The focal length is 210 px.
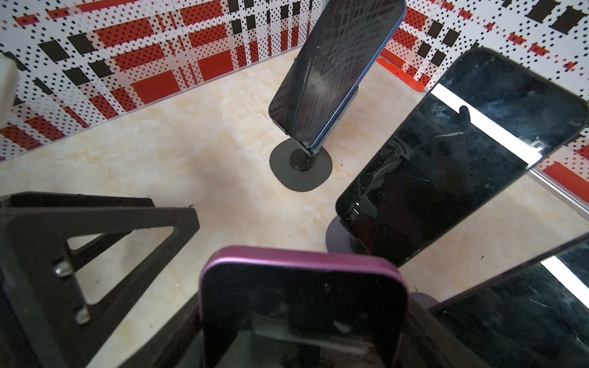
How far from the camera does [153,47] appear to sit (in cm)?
33.1

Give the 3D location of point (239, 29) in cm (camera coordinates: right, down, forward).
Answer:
(-11.4, -27.0, 39.5)

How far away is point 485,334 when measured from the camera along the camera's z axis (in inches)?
4.93

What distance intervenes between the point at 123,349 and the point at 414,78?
58.0 centimetres

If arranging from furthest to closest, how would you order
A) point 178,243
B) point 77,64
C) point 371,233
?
point 77,64, point 371,233, point 178,243

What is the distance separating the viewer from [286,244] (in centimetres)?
23.4

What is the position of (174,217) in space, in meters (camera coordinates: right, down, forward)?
(-0.076, 0.022, 0.127)

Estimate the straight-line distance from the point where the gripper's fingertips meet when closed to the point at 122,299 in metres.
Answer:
0.09

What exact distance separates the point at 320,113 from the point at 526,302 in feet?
0.62

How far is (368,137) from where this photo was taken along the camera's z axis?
31.9 centimetres

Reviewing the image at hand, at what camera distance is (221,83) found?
35.4 centimetres

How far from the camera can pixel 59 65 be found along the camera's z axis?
280 mm

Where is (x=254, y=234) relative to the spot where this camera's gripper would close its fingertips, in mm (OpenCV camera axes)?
(-49, 9, 143)

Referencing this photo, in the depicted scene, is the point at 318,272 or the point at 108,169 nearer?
the point at 318,272

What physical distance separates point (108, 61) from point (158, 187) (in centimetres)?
21.4

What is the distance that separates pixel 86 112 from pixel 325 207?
0.41 metres

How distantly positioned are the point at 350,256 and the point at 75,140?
1.285ft

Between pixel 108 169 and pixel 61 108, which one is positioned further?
pixel 61 108

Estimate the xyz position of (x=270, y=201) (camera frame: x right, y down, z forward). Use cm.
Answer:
(-3.5, 2.6, 25.8)

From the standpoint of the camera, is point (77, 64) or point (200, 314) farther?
point (77, 64)

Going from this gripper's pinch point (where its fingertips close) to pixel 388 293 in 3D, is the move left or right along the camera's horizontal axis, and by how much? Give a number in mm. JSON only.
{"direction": "right", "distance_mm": 30}

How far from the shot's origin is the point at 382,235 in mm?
169

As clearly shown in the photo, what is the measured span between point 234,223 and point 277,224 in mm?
50

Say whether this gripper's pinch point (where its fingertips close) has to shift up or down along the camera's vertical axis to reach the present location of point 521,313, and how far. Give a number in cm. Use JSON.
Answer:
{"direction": "down", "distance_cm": 2.1}

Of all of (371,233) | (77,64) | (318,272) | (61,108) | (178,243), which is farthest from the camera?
(61,108)

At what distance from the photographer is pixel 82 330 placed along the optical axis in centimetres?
8.7

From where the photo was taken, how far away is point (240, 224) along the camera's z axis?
24.1 cm
